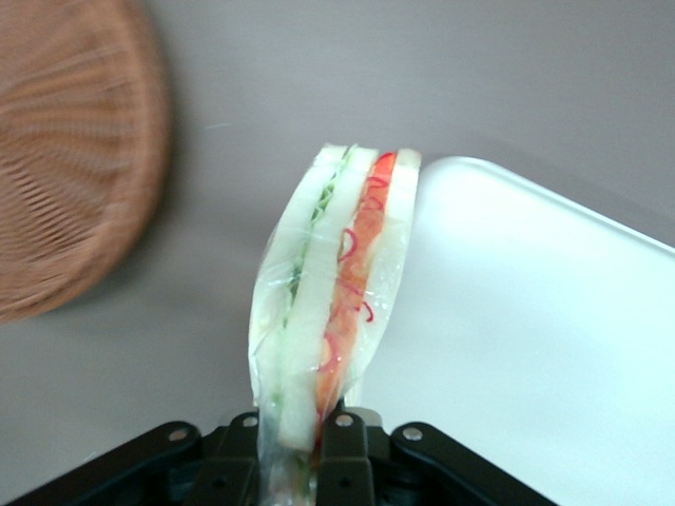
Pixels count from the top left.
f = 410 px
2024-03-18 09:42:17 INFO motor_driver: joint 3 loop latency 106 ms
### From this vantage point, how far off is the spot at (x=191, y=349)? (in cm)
34.7

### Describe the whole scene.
A black gripper at the bottom holds a sandwich in clear plastic wrap, with green and orange-red fillings between white bread. A round woven brown item is at the upper left and a white tray is on the right. Everything is set against a plain grey surface.

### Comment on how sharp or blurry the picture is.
The picture is somewhat blurry, most noticeably on the woven item at the left.

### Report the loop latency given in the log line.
106 ms

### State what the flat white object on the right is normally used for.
It looks like a tray, which is normally used for holding or carrying items.

